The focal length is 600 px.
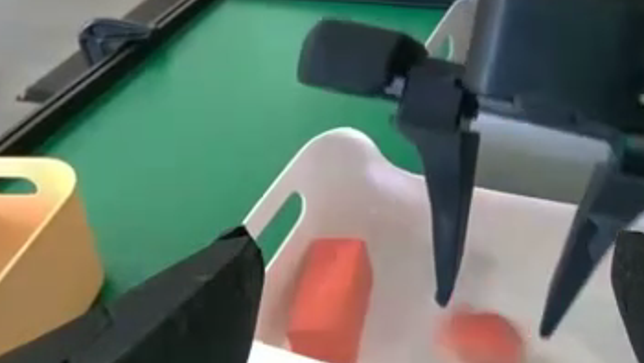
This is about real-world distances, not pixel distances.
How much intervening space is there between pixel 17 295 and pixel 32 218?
0.322 ft

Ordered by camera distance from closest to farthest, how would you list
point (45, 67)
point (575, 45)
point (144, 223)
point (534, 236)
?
point (575, 45) < point (534, 236) < point (144, 223) < point (45, 67)

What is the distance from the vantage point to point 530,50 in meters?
0.168

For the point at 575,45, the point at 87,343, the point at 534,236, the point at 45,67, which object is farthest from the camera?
the point at 45,67

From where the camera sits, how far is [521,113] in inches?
7.07

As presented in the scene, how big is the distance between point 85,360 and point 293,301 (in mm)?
273

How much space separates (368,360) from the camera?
13.19 inches

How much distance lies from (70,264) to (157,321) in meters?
0.326

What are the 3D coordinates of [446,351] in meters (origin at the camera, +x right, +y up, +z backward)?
(0.070, -0.095, -0.334)

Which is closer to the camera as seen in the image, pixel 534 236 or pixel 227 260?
pixel 227 260

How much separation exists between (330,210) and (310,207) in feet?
0.050

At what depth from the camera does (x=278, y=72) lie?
595mm

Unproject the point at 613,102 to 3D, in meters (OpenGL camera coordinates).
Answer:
(0.085, 0.023, -0.165)

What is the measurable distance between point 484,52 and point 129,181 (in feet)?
1.283

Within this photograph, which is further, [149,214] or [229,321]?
[149,214]

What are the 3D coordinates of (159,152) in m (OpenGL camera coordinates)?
(-0.138, 0.026, -0.531)

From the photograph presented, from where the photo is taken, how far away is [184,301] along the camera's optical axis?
7.9 cm

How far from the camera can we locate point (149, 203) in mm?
481

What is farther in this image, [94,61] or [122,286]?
[94,61]

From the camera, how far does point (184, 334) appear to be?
0.078 meters

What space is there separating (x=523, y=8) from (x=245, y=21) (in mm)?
564

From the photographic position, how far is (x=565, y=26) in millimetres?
162

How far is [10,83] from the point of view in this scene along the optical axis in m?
2.551
